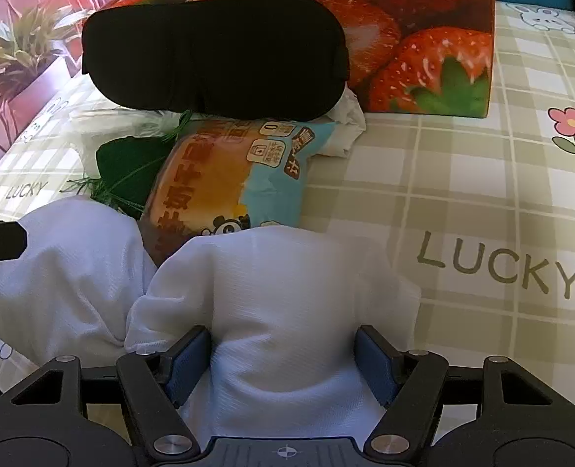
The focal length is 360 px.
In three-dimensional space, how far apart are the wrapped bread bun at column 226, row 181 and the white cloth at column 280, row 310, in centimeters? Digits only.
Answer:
9.3
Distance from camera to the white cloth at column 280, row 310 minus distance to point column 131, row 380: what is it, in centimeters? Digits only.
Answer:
5.1
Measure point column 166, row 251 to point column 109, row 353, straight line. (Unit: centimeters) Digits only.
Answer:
6.9
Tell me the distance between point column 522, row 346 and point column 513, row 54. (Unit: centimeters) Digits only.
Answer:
26.9
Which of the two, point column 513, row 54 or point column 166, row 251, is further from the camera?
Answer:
point column 513, row 54
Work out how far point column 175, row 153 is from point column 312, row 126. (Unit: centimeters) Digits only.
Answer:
8.6
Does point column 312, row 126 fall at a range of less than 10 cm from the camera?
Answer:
no
